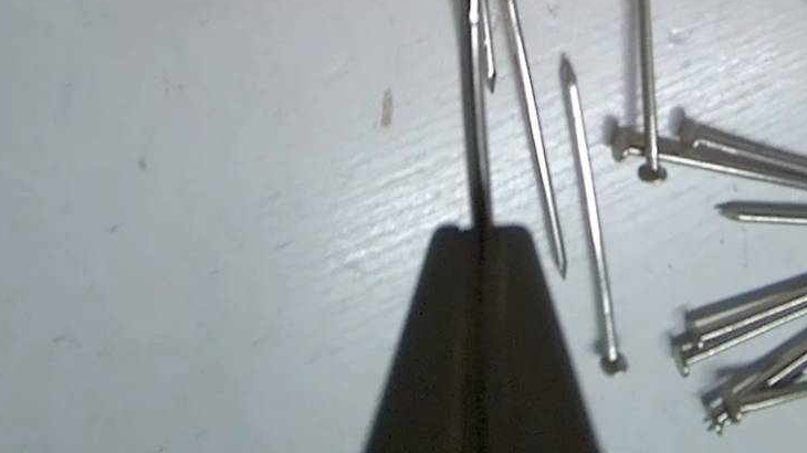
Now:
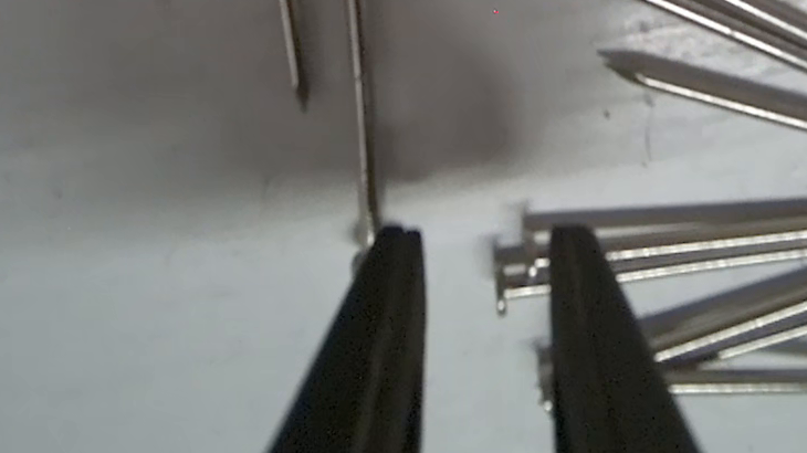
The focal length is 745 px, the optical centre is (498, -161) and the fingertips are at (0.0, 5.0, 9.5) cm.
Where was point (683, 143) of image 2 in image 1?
[764, 248]
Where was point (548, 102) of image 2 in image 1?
[690, 242]
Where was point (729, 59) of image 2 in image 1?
[780, 195]
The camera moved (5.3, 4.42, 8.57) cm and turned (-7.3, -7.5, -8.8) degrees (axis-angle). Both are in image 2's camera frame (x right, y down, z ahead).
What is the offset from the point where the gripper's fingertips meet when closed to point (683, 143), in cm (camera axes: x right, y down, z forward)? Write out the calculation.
Same point in image 1: (764, 248)
Lens distortion: small, but non-square pixels can throw off triangulation
Depth ≈ 10.9 cm
Right of the camera ≈ 2.7 cm
Down from the camera ≈ 4.2 cm
Offset = (right, down, depth) − fingertips = (2.7, 4.2, 10.9) − (0.0, 5.0, 9.5) = (2.7, -0.8, 1.4) cm
Between the fingers? no
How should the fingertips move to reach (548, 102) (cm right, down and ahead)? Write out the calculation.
Same point in image 1: (690, 242)
Lens distortion: small
Corrected for the turn = (690, 242) rotated by (7.3, 7.5, 8.8) degrees = (726, 170)
Shift in x = 726 − 548 = 178 px
Pixels from centre = 726 − 498 = 228 px
Depth = (focal length × move right − pixels from centre × move ahead) ÷ shift = (745 × 5.3 − 228 × 8.57) ÷ 178 = (3948.5 − 1953.96) ÷ 178 = 1994.54 ÷ 178 = 11.2 cm
Right of the camera ≈ 0.8 cm
Down from the camera ≈ 3.7 cm
Offset = (right, down, depth) − fingertips = (0.8, 3.7, 11.2) − (0.0, 5.0, 9.5) = (0.8, -1.3, 1.7) cm
Between the fingers? no
